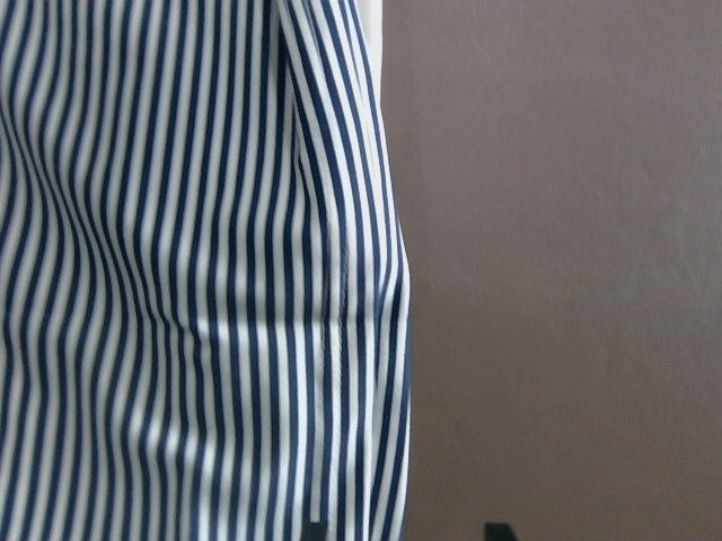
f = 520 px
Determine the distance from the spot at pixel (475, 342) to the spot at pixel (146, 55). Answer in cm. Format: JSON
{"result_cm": 15.7}
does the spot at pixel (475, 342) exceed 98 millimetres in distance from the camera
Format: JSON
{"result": true}
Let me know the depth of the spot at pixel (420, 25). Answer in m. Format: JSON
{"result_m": 0.203}
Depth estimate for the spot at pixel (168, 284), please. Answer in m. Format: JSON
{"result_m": 0.176}
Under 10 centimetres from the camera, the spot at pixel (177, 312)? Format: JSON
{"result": false}
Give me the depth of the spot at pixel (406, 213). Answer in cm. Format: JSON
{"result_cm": 19.6}
